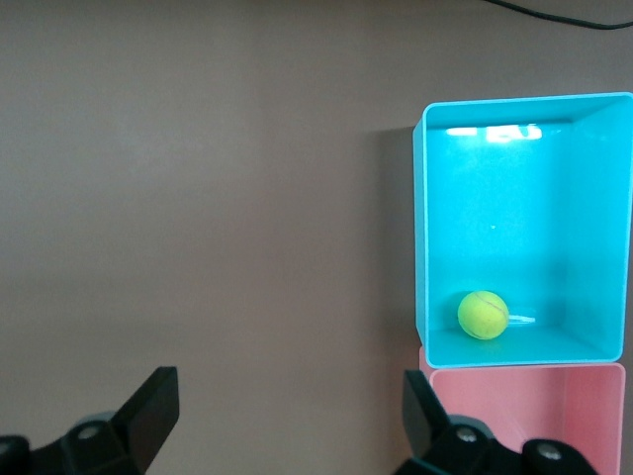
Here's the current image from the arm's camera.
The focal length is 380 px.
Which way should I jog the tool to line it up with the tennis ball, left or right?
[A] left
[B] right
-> [B]
